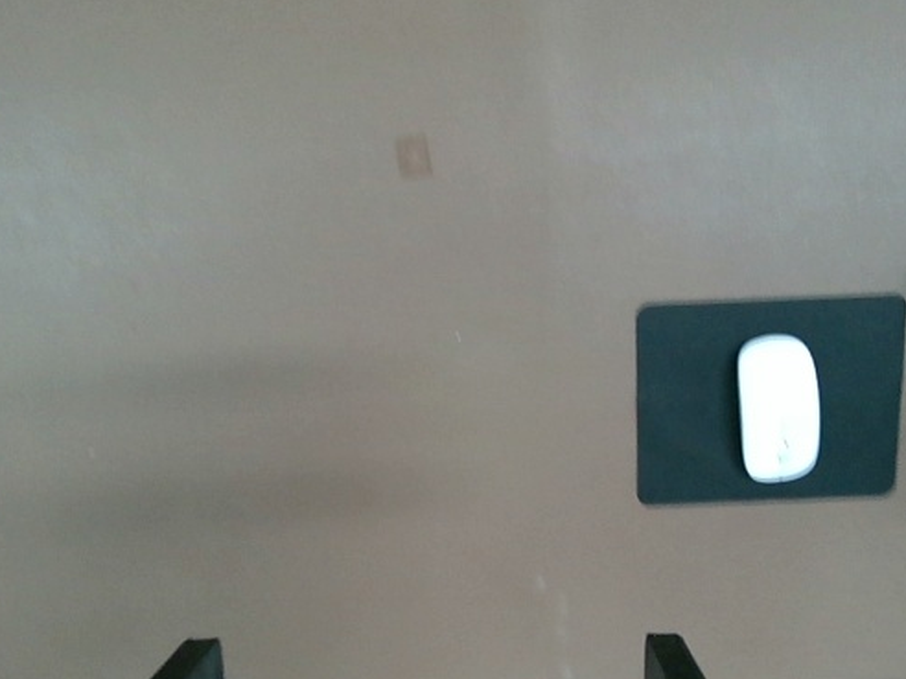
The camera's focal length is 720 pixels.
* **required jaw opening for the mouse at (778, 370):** 6 centimetres
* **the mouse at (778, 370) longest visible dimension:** 12 centimetres
